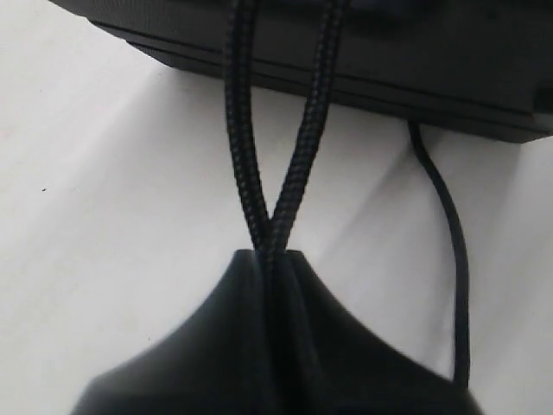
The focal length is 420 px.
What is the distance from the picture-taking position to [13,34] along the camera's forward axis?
384 mm

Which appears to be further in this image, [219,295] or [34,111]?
[34,111]

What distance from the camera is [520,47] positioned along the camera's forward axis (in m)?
0.134

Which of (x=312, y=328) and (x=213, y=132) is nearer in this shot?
(x=312, y=328)

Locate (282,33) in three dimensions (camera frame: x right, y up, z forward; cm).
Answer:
(0.4, 6.7, 18.6)

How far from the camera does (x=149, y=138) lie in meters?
0.322

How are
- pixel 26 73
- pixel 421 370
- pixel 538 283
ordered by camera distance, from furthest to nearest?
pixel 26 73
pixel 538 283
pixel 421 370

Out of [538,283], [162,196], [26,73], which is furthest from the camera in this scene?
[26,73]

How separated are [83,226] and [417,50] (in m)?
0.253

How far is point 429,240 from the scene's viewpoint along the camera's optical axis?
10.46 inches

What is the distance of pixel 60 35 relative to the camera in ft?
1.225

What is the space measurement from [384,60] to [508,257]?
15.4 centimetres

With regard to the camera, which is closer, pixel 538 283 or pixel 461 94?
pixel 461 94

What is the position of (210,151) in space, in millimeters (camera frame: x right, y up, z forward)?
(-47, 27, 310)

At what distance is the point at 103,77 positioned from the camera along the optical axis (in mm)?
349

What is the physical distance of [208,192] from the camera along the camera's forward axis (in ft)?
0.982

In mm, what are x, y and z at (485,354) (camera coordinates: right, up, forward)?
(118, -93, 241)

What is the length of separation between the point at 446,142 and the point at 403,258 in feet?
0.274

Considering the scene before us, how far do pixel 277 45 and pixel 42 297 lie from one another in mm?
232

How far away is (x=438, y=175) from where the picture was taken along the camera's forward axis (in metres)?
0.277

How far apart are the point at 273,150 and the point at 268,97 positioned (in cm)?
4.4

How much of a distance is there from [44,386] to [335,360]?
0.280 metres

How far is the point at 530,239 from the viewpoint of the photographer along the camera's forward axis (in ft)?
0.843
